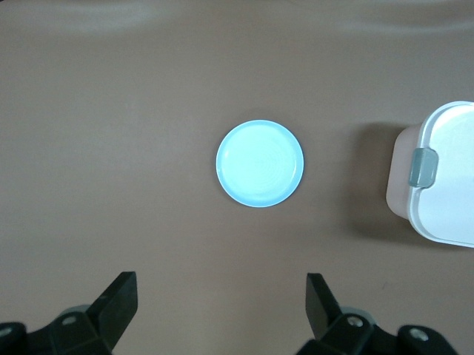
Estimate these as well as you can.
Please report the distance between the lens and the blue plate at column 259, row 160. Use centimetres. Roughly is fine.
The depth of the blue plate at column 259, row 160 is 62 centimetres.
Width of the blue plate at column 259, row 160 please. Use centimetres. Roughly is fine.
The real-world width of the blue plate at column 259, row 160 is close to 19 centimetres.
